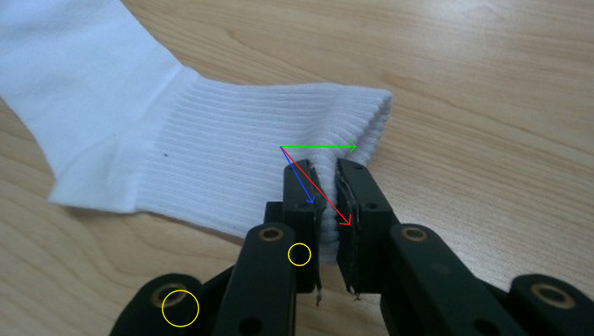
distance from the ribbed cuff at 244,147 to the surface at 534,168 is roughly 12.6 cm
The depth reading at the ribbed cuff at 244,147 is 14.0 cm.
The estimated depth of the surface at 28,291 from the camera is 12.8 cm.
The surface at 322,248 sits 8.9 cm from the camera.
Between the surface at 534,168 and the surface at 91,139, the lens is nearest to the surface at 534,168.
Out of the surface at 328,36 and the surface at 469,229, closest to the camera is the surface at 469,229.
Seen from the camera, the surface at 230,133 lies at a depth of 14.5 cm.
